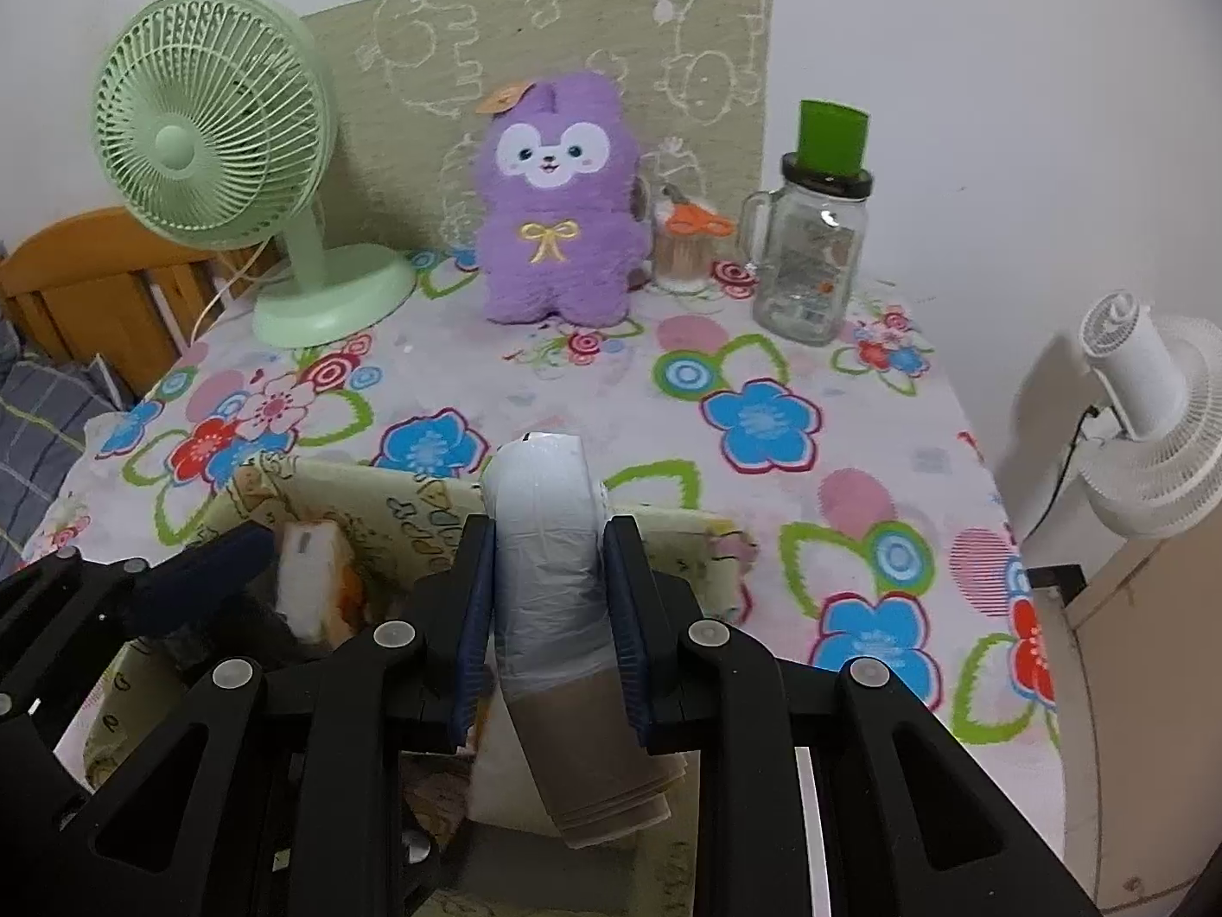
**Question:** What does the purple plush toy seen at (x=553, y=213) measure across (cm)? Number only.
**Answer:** 12.2

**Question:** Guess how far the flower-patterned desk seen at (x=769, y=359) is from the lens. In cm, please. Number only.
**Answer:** 38.2

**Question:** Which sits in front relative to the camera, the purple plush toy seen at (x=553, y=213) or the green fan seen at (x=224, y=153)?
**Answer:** green fan

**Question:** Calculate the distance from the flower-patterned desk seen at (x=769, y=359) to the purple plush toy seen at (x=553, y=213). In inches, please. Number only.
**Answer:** 7.8

